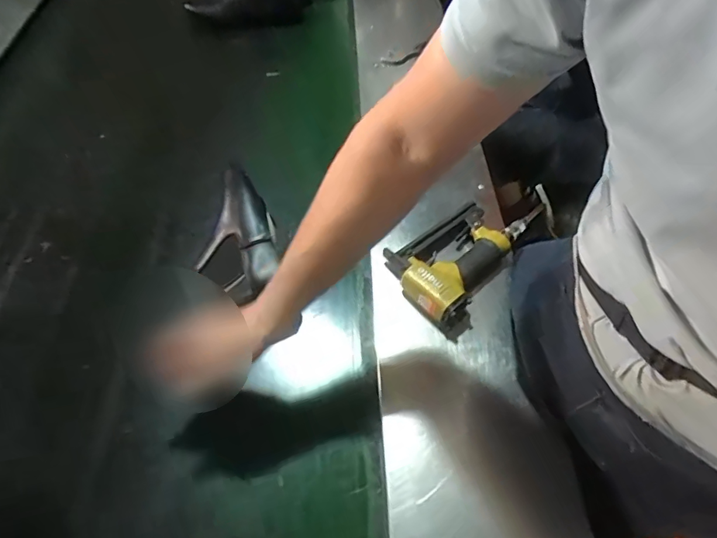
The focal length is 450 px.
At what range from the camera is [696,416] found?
322mm

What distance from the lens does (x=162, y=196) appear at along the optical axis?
39.67 inches

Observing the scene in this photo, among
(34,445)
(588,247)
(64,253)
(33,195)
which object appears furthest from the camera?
(33,195)

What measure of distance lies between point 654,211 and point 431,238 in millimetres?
429

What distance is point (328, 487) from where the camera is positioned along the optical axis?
0.539m

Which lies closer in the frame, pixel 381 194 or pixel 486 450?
pixel 381 194

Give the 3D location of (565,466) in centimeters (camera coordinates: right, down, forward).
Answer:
(28.2, 26.9, 61.4)

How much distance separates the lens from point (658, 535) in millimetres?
473

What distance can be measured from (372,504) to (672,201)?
1.450 ft

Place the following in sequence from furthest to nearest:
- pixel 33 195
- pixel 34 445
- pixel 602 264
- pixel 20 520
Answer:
pixel 33 195, pixel 34 445, pixel 20 520, pixel 602 264

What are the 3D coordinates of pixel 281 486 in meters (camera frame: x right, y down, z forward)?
(-0.091, 0.259, 0.537)

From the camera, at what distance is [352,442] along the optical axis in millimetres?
552

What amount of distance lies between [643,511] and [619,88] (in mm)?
464

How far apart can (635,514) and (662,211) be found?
1.322 ft

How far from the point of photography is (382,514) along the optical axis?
517 millimetres

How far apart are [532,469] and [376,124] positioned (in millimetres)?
507

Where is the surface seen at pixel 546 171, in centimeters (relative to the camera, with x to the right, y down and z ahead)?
(41.9, -21.7, 100.6)

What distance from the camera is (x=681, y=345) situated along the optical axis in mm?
299

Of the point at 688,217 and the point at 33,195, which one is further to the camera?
the point at 33,195

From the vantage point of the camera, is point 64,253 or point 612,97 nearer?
point 612,97

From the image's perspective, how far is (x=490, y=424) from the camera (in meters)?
0.635

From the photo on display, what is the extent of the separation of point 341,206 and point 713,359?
0.296 m

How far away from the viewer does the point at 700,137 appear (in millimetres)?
216
